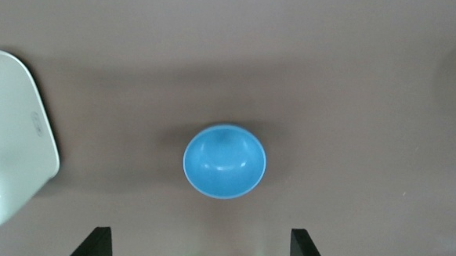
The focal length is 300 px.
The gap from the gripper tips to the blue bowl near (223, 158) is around 37.3cm.
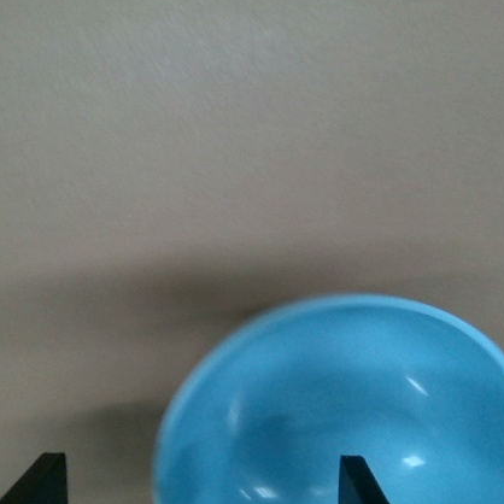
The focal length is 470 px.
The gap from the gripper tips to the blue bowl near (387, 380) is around 8.4cm.
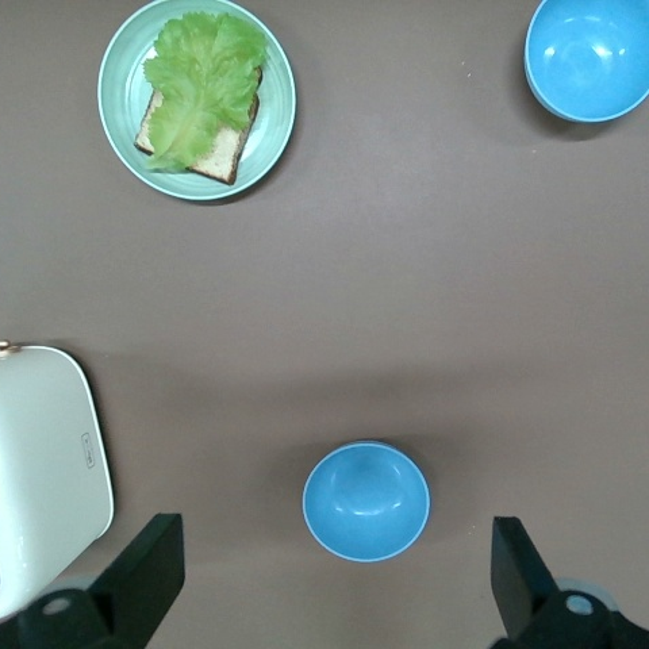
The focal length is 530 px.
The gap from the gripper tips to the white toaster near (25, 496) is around 42.1cm.
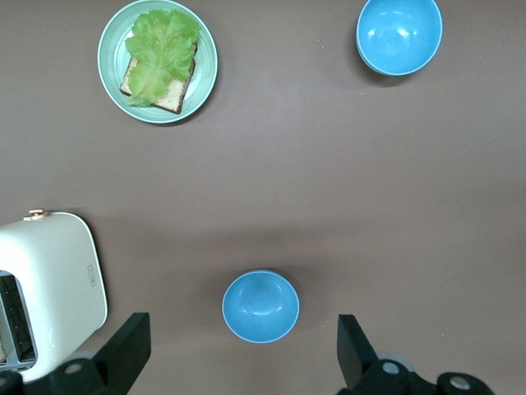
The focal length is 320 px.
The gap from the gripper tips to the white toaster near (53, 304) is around 42.2cm.
